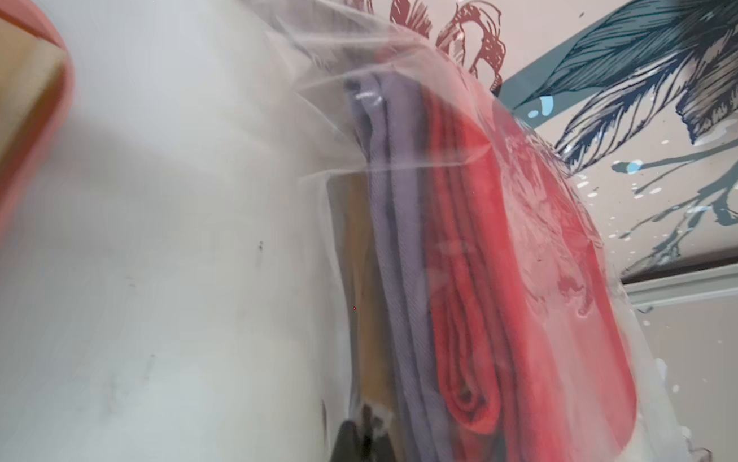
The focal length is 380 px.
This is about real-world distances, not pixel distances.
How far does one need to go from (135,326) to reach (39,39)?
10.2 cm

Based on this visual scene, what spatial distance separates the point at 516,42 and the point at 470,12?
5.4 centimetres

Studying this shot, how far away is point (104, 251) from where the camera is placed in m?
0.143

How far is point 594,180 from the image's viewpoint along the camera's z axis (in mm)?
512

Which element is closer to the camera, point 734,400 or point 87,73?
point 87,73

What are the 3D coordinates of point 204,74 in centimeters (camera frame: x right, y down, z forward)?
(-8.9, -7.8, 19.9)

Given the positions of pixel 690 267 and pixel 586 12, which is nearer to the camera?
pixel 586 12

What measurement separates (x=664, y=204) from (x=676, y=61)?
298mm

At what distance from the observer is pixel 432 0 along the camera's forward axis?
28.3cm

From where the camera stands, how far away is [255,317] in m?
0.184

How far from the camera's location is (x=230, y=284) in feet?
0.588

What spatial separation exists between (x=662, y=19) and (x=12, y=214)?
0.435 m

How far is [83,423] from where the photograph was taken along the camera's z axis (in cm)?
12.5

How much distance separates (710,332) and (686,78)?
57.0 centimetres

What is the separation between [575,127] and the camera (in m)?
0.421

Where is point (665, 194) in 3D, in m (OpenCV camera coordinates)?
(0.421, -0.050, 0.552)

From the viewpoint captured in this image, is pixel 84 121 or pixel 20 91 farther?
pixel 84 121

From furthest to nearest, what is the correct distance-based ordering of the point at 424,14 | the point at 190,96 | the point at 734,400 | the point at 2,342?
the point at 734,400 → the point at 424,14 → the point at 190,96 → the point at 2,342

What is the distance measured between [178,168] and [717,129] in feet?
1.818

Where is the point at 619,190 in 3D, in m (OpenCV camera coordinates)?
(0.347, -0.053, 0.538)

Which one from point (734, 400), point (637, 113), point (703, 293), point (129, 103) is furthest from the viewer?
point (703, 293)

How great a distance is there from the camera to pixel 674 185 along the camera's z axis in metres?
0.534

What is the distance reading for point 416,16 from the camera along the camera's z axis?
0.960ft
